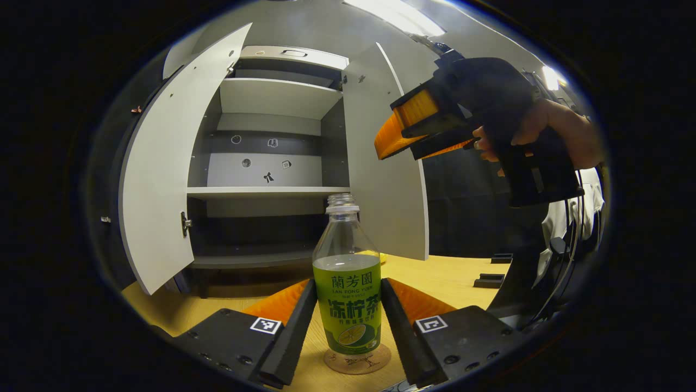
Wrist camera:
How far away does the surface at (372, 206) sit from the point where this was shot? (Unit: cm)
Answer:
About 45 centimetres
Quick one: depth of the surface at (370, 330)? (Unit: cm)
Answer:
About 11 centimetres
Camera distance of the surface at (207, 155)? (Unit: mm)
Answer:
About 484 millimetres
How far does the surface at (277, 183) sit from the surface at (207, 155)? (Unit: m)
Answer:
About 0.33 metres
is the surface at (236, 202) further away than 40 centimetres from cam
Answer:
Yes
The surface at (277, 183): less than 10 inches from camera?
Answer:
No
